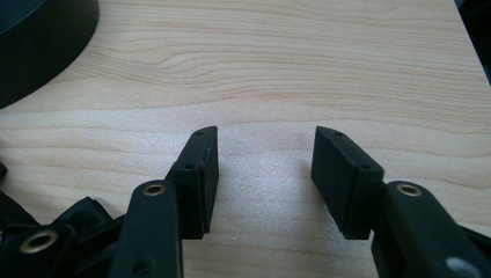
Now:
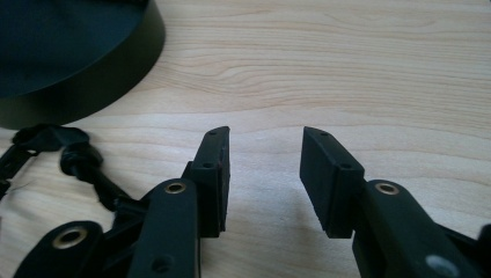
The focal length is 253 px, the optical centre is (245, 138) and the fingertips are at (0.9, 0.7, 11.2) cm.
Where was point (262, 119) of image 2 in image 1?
[212, 115]
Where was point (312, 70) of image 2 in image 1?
[269, 57]
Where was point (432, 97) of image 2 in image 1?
[397, 88]
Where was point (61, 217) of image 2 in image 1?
out of view
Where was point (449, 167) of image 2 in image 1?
[416, 165]
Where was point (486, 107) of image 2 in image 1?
[451, 98]
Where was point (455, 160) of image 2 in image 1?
[422, 157]
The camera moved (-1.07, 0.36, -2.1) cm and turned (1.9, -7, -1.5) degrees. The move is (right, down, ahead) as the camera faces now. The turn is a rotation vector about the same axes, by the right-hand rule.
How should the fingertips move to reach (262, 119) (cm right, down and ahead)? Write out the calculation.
Same point in image 1: (212, 115)
Lens distortion: small
Corrected for the turn = (212, 115) rotated by (-1.9, 7, 1.5) degrees = (244, 123)
Parallax in x = 244 - 262 = -18 px
Pixels from centre = 244 - 245 = -1 px
Depth = (focal length * move right - pixels from centre * move ahead) / parallax = (253 * (-1.07) - (-1) * (-2.1)) / (-18) = (-270.71 - 2.1) / (-18) = -272.81 / (-18) = 15.2 cm
Right of the camera = (x - centre x) * depth / focal length = (262 - 245) * 15.2 / 253 = 1.0 cm
Down from the camera = (y - centre y) * depth / focal length = (119 - 138) * 15.2 / 253 = -1.1 cm
Offset = (right, down, depth) - fingertips = (1.0, -1.1, 15.2) - (0.9, 0.7, 11.2) = (0.1, -1.8, 4.0) cm
Would closing now pinch that exact spot? no
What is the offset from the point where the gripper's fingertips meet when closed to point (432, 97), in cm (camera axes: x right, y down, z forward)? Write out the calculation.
Same point in image 1: (397, 88)
Lens distortion: small, but the shift is too small to rely on once the turn is undone
Estimated depth ~ 14.6 cm
Right of the camera ~ 11.0 cm
Down from the camera ~ -2.4 cm
Offset = (right, down, depth) - fingertips = (11.0, -2.4, 14.6) - (0.9, 0.7, 11.2) = (10.1, -3.1, 3.4) cm
Would closing now pinch that exact spot? no
